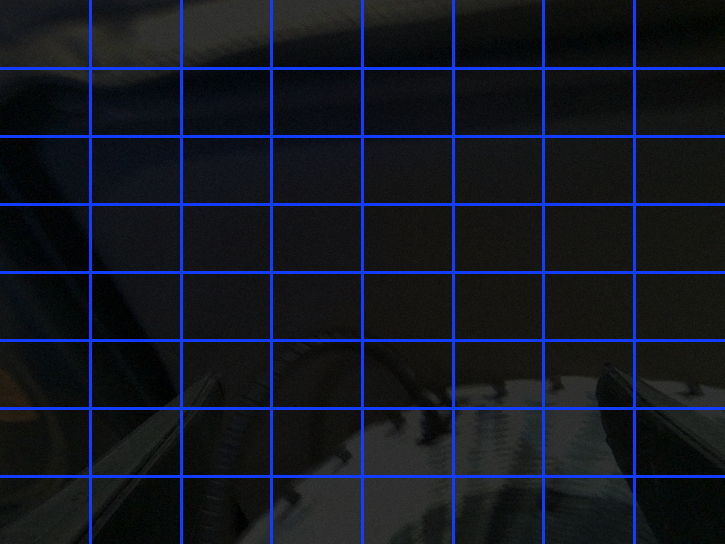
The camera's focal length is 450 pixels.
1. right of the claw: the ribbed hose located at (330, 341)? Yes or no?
no
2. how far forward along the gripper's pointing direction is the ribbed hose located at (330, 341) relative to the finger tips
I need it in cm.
10.7
